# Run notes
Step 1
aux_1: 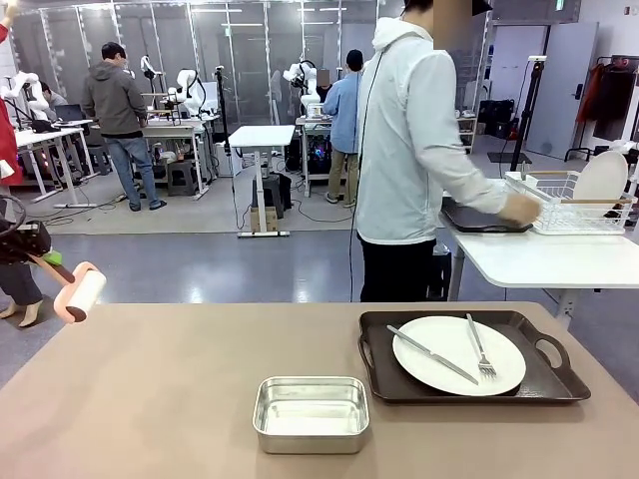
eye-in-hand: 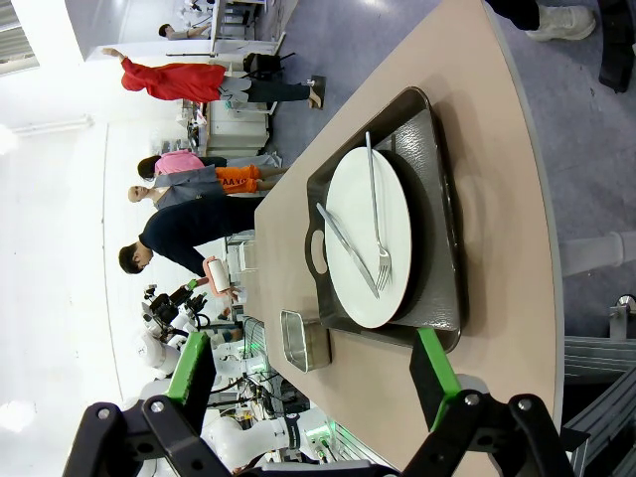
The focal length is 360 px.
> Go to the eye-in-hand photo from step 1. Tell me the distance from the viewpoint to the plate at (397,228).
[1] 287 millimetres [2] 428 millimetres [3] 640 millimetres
[2] 428 millimetres
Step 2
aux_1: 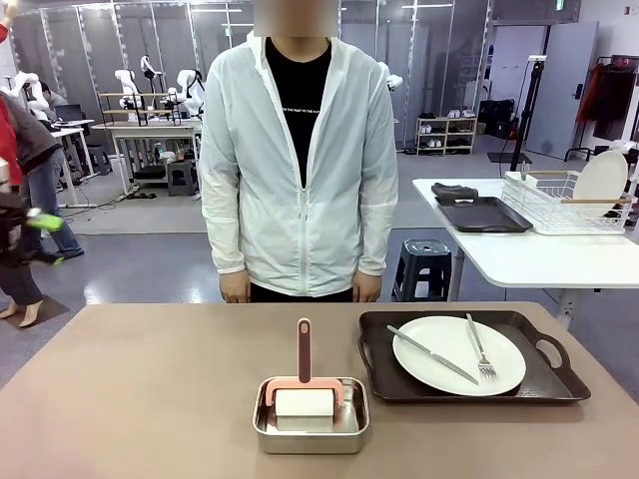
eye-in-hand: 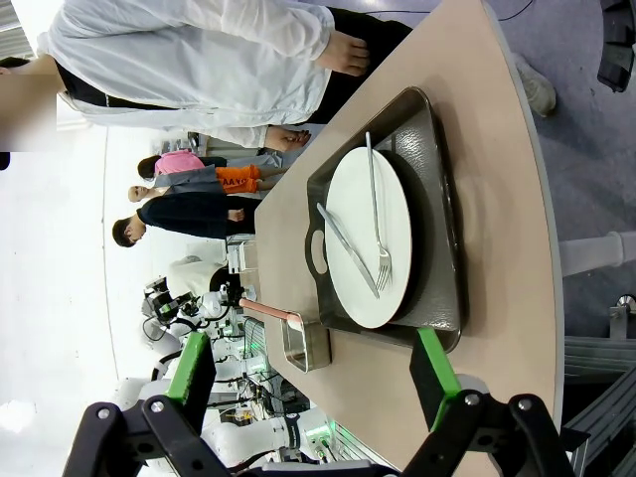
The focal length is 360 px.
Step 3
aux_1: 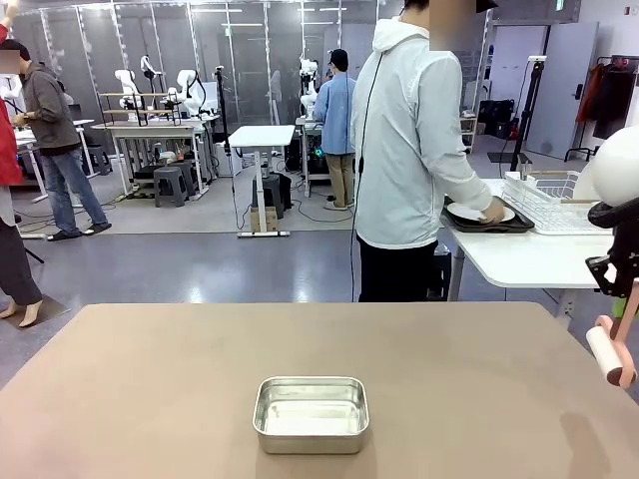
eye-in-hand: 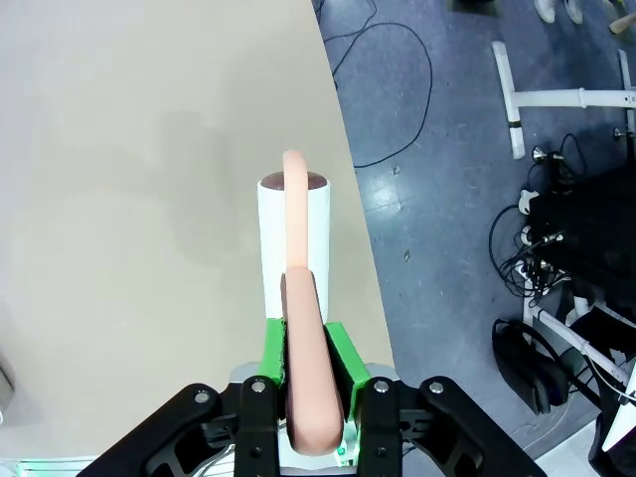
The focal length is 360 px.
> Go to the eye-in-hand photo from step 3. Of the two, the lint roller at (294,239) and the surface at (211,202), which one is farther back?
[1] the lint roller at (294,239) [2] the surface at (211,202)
[2] the surface at (211,202)
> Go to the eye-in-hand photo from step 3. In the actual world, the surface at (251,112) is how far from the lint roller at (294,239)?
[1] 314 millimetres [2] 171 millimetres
[2] 171 millimetres
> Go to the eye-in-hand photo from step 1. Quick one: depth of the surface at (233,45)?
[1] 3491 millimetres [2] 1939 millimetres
[1] 3491 millimetres
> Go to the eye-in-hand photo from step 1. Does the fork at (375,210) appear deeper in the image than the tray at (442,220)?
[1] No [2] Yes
[2] Yes
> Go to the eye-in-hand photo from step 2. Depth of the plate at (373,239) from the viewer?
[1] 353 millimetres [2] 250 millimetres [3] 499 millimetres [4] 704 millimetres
[3] 499 millimetres
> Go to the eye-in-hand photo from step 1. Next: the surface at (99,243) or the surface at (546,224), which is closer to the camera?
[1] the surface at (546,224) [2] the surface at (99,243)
[1] the surface at (546,224)
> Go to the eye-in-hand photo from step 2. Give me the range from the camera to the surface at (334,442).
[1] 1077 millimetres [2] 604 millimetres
[1] 1077 millimetres
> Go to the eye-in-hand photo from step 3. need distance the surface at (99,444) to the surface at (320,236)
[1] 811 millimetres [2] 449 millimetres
[2] 449 millimetres
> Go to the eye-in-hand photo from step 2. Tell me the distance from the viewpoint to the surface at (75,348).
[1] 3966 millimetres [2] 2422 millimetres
[1] 3966 millimetres
